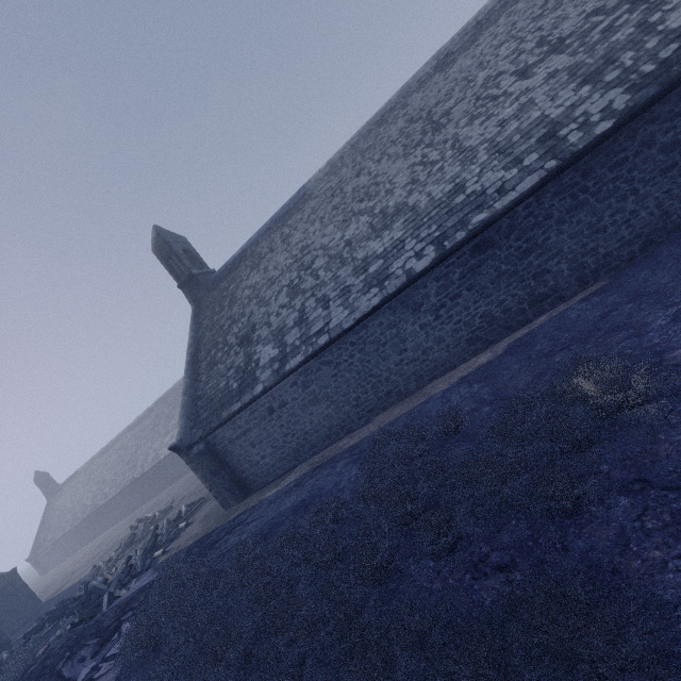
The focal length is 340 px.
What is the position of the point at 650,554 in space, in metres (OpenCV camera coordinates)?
(2.65, 1.83, 2.90)

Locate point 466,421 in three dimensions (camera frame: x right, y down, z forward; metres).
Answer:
(2.39, 1.54, 6.46)

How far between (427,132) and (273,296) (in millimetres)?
7992

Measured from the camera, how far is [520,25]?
1109cm

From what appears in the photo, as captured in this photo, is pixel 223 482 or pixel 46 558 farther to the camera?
pixel 46 558

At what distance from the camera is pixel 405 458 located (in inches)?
261

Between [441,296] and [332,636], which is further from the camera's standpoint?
[441,296]

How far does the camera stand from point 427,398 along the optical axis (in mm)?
9344

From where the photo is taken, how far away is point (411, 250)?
32.2ft

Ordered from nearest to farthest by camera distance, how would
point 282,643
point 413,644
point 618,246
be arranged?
point 413,644
point 282,643
point 618,246

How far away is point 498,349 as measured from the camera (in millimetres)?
8969

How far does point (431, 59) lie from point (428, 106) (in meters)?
2.83

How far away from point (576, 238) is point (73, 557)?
57501mm

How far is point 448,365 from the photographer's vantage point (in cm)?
991

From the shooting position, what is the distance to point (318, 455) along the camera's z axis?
11.4 metres

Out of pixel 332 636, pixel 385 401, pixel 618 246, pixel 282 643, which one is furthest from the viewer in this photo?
pixel 385 401

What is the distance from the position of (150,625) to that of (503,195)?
13150mm

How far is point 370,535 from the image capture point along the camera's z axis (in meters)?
5.07

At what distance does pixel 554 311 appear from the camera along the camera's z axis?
867 cm

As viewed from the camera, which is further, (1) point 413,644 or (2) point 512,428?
(2) point 512,428

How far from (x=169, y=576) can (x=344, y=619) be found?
312 inches

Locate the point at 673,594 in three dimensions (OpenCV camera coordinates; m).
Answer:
(2.53, 1.93, 2.60)

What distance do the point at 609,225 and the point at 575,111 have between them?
290cm
